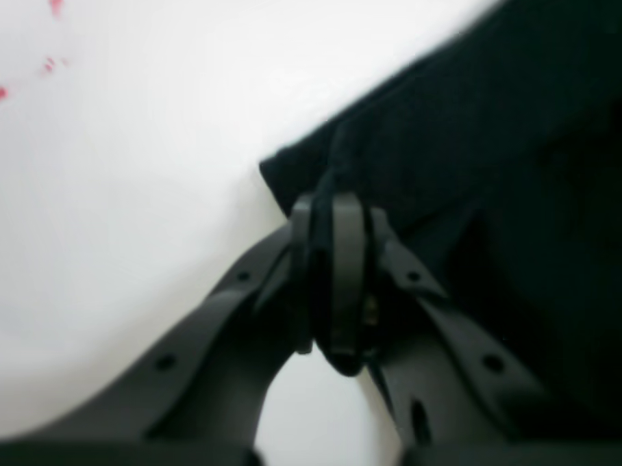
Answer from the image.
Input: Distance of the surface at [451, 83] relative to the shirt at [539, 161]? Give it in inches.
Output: ~1.8in.
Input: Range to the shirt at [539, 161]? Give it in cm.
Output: ~13.9cm.
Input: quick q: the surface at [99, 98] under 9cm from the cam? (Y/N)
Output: N.
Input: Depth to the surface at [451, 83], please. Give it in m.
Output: ~0.144m.
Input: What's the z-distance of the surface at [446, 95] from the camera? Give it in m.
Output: ~0.145m.
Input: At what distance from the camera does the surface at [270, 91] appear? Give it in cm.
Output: ~17.5cm.
